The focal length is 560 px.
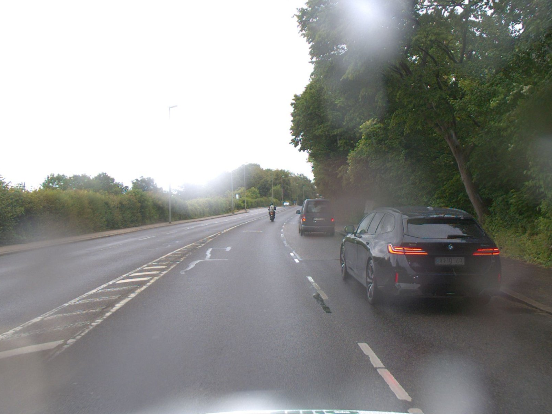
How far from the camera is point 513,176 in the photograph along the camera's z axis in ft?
60.0

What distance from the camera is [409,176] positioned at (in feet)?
79.1

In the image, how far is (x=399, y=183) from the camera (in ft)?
84.8

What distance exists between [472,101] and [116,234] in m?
24.0

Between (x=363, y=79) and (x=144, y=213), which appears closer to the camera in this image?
(x=363, y=79)

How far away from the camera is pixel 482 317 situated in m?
7.37

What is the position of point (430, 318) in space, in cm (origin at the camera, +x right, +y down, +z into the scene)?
(206, 142, 739)

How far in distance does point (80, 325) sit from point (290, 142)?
45508 mm

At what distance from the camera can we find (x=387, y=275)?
760 cm

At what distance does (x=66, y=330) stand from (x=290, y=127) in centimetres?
4673

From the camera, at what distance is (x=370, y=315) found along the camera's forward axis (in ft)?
25.2

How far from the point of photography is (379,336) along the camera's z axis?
7471 mm

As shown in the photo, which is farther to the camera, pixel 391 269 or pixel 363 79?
pixel 363 79

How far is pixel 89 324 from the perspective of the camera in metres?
7.01

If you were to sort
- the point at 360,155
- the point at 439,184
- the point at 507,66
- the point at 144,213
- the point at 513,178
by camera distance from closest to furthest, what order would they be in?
the point at 507,66 < the point at 513,178 < the point at 439,184 < the point at 360,155 < the point at 144,213

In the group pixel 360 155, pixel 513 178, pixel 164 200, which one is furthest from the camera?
pixel 164 200

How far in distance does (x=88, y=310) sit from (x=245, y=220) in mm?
38238

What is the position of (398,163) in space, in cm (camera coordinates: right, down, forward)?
(526, -178, 2388)

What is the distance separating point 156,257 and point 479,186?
440 inches

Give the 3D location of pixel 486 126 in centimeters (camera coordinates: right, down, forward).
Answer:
(680, -250, 1788)

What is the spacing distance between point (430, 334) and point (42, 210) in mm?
24546

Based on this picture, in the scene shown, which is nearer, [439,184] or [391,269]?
[391,269]

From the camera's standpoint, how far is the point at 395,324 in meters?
7.44
